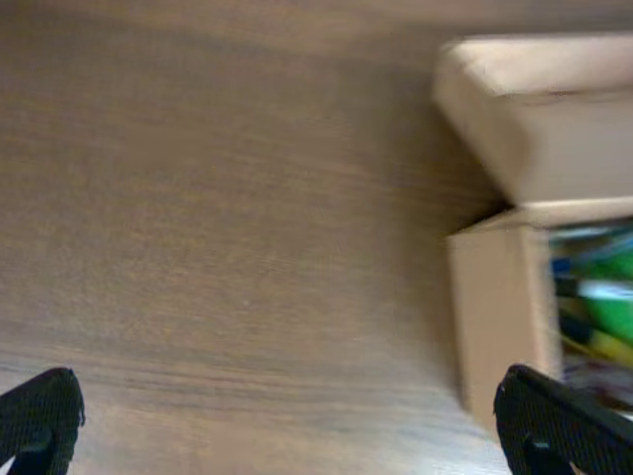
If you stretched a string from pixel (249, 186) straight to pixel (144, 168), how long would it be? 78 millimetres.
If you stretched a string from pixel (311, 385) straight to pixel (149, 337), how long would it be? 121 millimetres.
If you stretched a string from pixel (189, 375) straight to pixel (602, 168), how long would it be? 297 millimetres.
